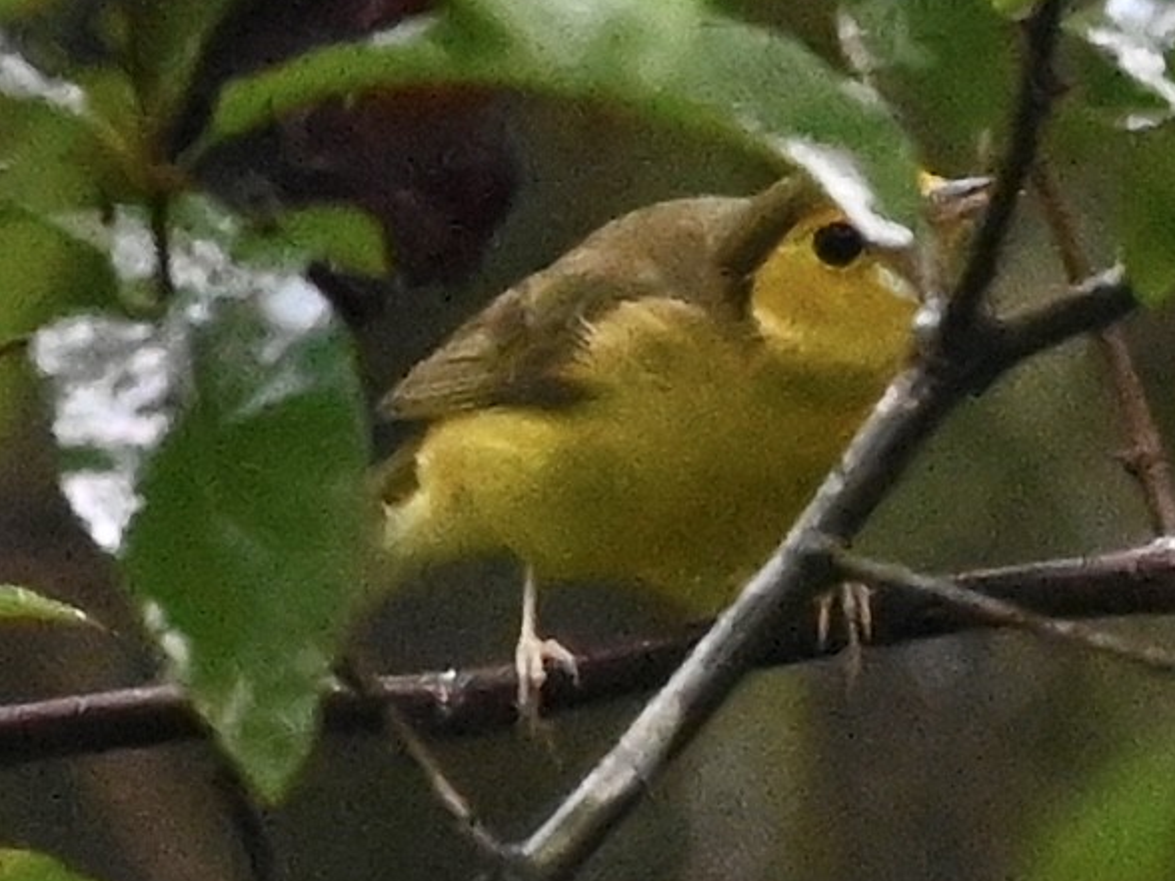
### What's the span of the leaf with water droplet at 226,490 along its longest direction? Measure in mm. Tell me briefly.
74 millimeters.

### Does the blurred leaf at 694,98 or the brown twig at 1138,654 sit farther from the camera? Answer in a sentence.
My answer is the brown twig.

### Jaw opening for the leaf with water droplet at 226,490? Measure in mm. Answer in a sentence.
My estimate is 39 millimeters.

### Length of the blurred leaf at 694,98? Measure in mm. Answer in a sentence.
It comes to about 87 millimeters.

